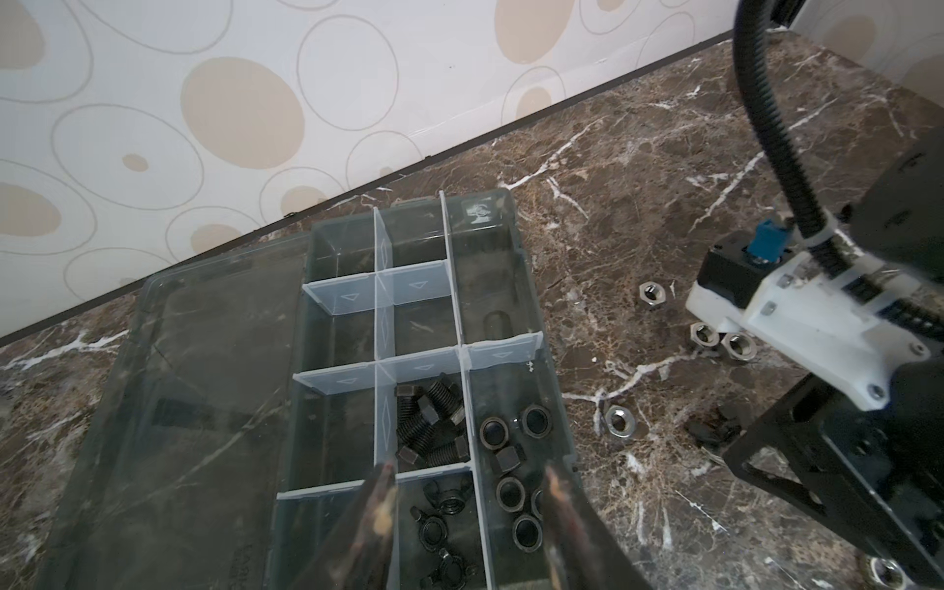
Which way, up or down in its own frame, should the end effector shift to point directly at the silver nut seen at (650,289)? down
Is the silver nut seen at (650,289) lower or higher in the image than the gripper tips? higher
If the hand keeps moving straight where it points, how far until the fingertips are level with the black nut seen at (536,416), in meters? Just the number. 0.125
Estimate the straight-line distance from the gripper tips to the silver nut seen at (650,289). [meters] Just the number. 0.273
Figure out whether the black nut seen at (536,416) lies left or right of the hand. right
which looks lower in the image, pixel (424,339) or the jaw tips the jaw tips
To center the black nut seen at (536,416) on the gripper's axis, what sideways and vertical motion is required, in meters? 0.052 to the right / 0.107 down
